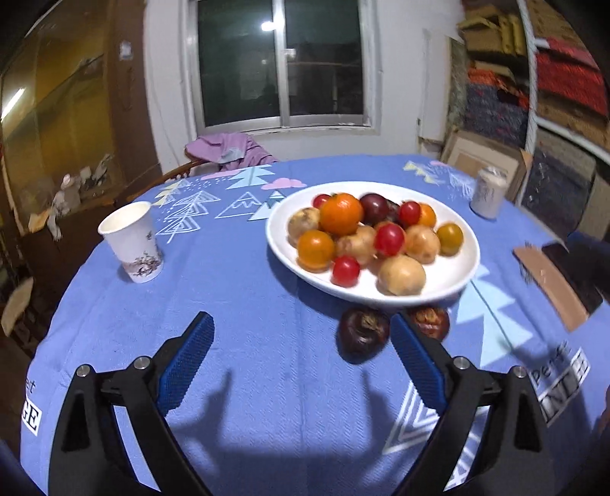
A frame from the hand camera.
### Which would the camera see as farther away: the large orange at pixel 342,212 or the pale metal can at pixel 492,183?
A. the pale metal can
B. the large orange
A

### how wide is the large orange at pixel 342,212, more than 2.9cm?
A. No
B. Yes
B

### Estimate the true distance between the large orange at pixel 342,212 and the pale metal can at pixel 492,183.
A. 44cm
B. 31cm
B

